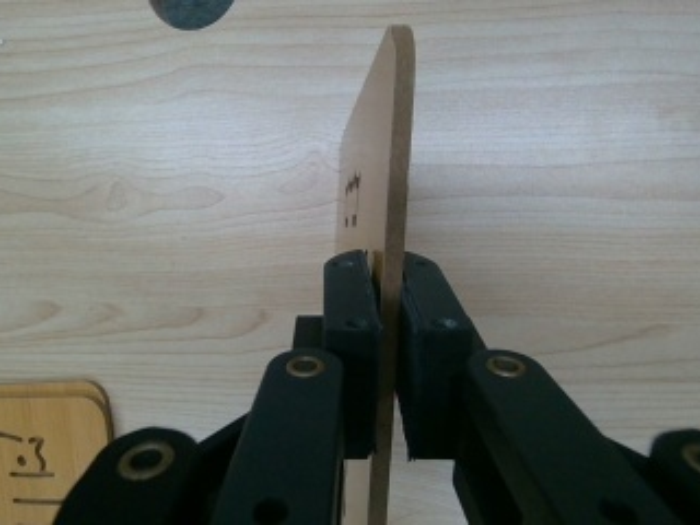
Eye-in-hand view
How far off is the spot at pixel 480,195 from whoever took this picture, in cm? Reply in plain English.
In camera coordinates, the spot at pixel 480,195 has a depth of 21.3 cm.
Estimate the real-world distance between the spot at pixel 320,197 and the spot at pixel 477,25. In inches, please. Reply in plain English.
The spot at pixel 477,25 lies at a distance from the spot at pixel 320,197 of about 4.0 in.
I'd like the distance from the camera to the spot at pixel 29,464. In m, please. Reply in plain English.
Looking through the camera, the spot at pixel 29,464 is about 0.252 m away.
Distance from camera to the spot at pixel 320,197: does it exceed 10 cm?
yes
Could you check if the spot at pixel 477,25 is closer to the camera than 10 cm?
no
